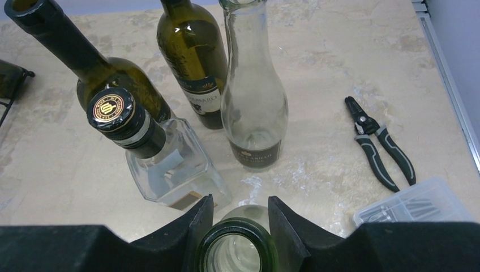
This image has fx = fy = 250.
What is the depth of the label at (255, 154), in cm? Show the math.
Actual size ≈ 6.4 cm
Edges: (234, 154), (279, 154)
Apparent size = 279 - 234 = 45 px
Distance = focal length × actual size / apparent size = 250 × 6.4 / 45 = 35.6 cm
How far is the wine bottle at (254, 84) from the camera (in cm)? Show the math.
Actual size ≈ 5.8 cm
Edges: (225, 85), (281, 84)
Apparent size = √((281 - 225)² + (85 - 84)²) = 56 px
Distance = focal length × actual size / apparent size = 250 × 5.8 / 56 = 25.9 cm
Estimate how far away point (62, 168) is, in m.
0.44
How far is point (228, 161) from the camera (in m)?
0.41
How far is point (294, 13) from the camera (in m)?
0.53
